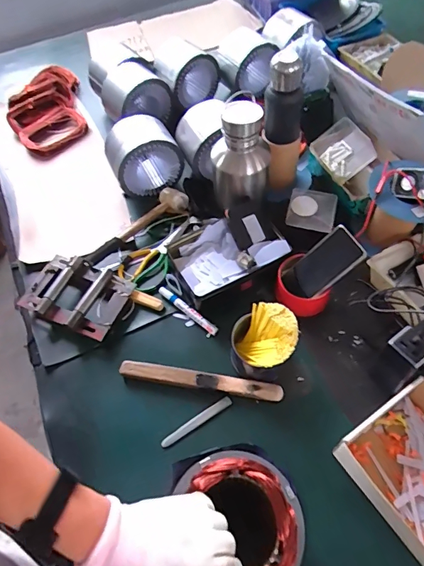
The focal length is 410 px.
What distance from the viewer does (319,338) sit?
29.71 inches

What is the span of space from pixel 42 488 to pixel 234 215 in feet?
1.88

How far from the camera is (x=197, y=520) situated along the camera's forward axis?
0.43 metres

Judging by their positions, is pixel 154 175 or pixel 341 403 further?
pixel 154 175

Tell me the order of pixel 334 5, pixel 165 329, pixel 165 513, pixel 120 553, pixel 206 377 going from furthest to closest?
pixel 334 5 > pixel 165 329 > pixel 206 377 > pixel 165 513 > pixel 120 553

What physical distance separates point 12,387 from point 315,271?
128.6cm

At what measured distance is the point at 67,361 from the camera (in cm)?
75.4

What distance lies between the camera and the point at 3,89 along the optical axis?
1.27 m

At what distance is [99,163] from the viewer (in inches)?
41.95

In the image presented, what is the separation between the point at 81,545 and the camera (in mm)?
391

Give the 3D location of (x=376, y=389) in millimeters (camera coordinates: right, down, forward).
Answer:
(283, 182, 708)

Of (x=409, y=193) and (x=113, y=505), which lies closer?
(x=113, y=505)

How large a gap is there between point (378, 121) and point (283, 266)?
376 millimetres

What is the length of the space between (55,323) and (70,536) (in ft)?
1.50

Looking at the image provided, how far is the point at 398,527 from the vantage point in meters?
0.58

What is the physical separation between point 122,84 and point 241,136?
0.46 meters

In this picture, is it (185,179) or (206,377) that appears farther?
(185,179)

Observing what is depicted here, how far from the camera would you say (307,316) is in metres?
0.78

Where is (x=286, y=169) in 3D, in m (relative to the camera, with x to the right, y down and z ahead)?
(0.170, -0.258, 0.922)

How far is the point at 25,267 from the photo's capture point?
0.85 m

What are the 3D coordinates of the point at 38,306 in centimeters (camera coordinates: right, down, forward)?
(-32.4, 4.4, 76.7)

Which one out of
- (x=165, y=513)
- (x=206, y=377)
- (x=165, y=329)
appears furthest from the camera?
(x=165, y=329)

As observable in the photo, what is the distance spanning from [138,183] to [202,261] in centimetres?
25.1
